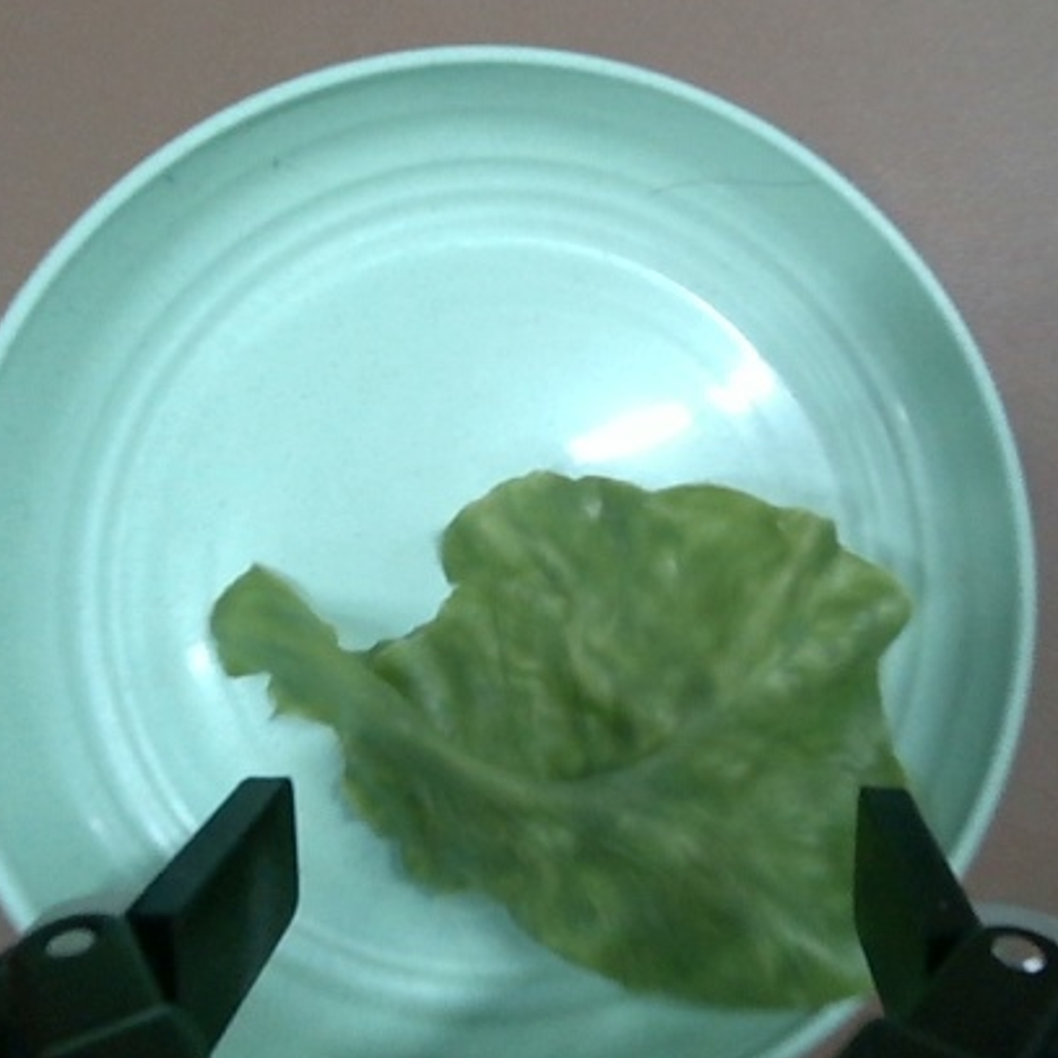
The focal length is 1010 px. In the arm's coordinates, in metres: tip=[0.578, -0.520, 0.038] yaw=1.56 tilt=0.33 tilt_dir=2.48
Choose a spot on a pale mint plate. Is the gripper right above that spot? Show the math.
Pale mint plate: pixel (321, 344)
Going straight down, the gripper lands at: (565, 822)
Gap right in the picture ~ -0.046 m
Gap up in the picture ~ 0.092 m
Picture right, in the arm's axes = (cos(yaw), sin(yaw)) = (cos(1.56), sin(1.56)) = (0.011, 1.000)
Picture up, in the arm's axes = (-sin(yaw), cos(yaw)) = (-1.000, 0.011)
Move = gap right * picture right + gap up * picture up = -0.046 * (0.011, 1.000) + 0.092 * (-1.000, 0.011) = (-0.093, -0.045) m
Goal = tip + move = (0.578, -0.520) + (-0.093, -0.045) = (0.485, -0.565) m
Length of the move = sqrt((-0.093)**2 + (-0.045)**2) = 0.103 m
Lined up (within 0.02 m)? 0.103 >= 0.02, so no
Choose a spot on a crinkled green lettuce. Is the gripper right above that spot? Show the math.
Crinkled green lettuce: pixel (632, 710)
Going straight down, the gripper lands at: (565, 822)
Gap right in the picture ~ 0.014 m
Gap up in the picture ~ 0.018 m
Picture right, in the arm's axes = (cos(yaw), sin(yaw)) = (cos(1.56), sin(1.56)) = (0.011, 1.000)
Picture up, in the arm's axes = (-sin(yaw), cos(yaw)) = (-1.000, 0.011)
Move = gap right * picture right + gap up * picture up = 0.014 * (0.011, 1.000) + 0.018 * (-1.000, 0.011) = (-0.018, 0.014) m
Goal = tip + move = (0.578, -0.520) + (-0.018, 0.014) = (0.560, -0.506) m
Length of the move = sqrt((-0.018)**2 + 0.014**2) = 0.023 m
Lined up (within 0.02 m)? 0.023 >= 0.02, so no
